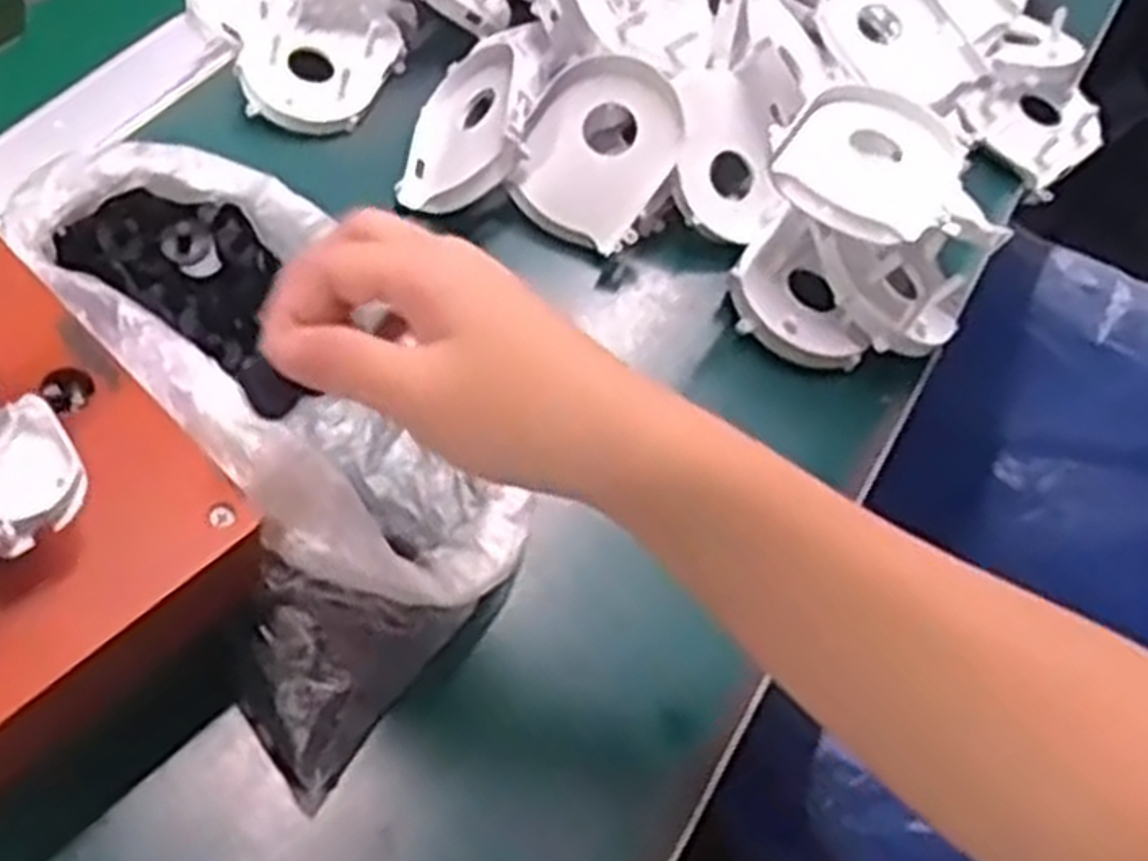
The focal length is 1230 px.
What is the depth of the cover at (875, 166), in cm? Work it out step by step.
Edges: (789, 126), (1008, 231)
Real size ≈ 9.9 cm
Size in the image = √((1008 - 789)² + (231 - 126)²) = 243 px
Depth = focal length · real size / size in the image = 1230 · 9.9 / 243 = 50.1 cm
